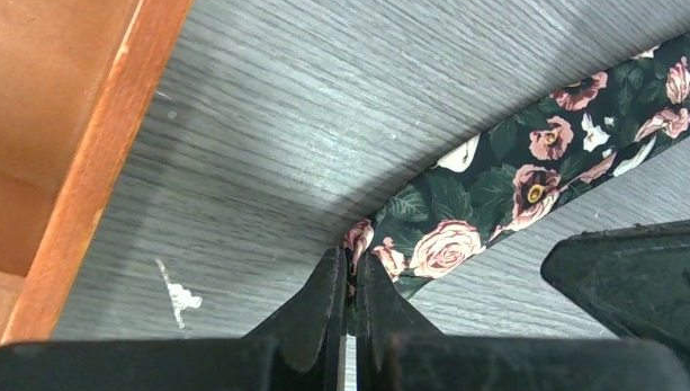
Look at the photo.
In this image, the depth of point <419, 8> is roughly 141 mm.
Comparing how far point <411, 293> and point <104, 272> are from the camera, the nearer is point <104, 272>.
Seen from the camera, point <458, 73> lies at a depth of 153 mm.
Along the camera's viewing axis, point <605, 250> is 126 mm out.
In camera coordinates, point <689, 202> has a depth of 227 mm.
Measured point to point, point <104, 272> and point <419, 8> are 114 mm apart.
